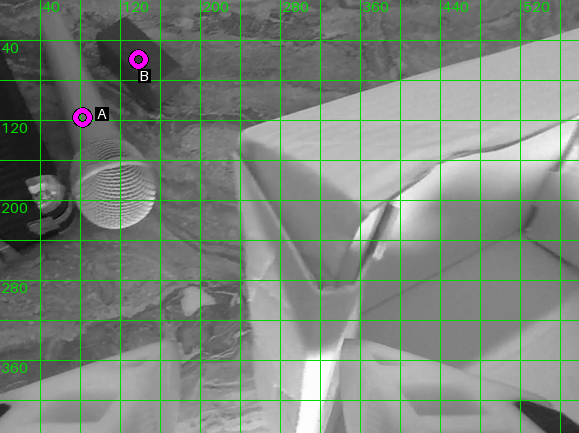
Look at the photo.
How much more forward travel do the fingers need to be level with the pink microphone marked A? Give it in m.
0.19
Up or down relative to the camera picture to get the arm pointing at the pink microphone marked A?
up
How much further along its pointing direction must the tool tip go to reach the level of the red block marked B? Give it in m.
0.24
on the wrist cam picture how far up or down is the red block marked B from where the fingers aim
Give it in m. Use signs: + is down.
-0.04
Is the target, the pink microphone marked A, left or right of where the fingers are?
left
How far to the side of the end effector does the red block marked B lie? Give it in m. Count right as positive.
-0.09
